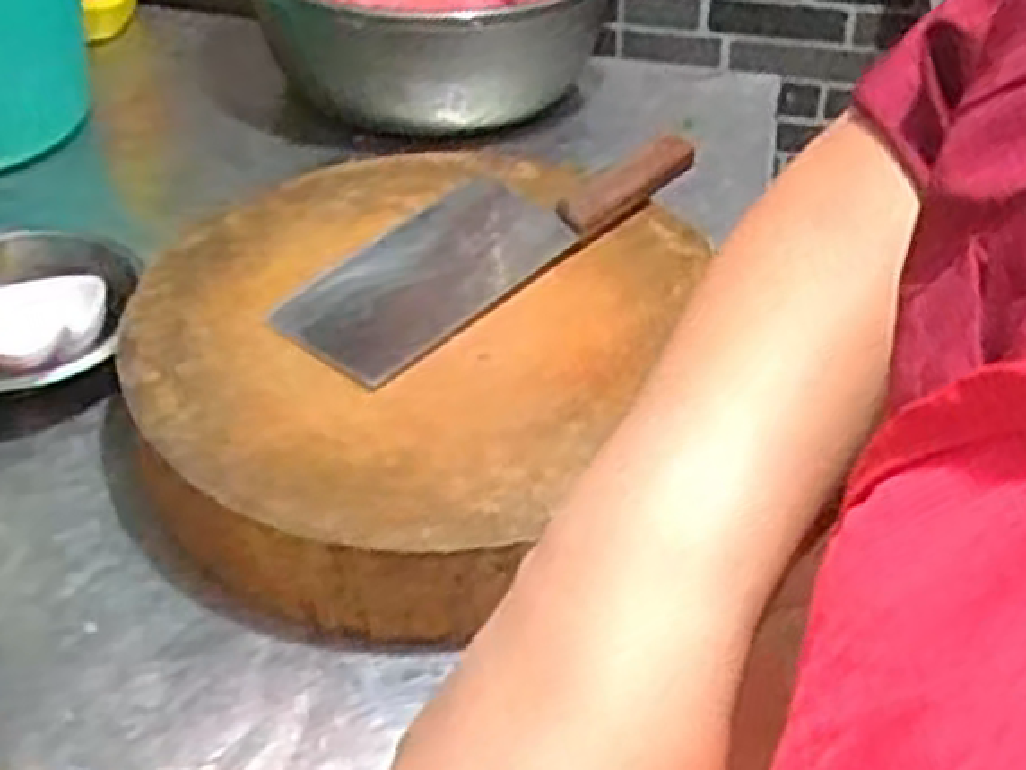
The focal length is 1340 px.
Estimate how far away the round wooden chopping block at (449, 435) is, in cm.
81.5
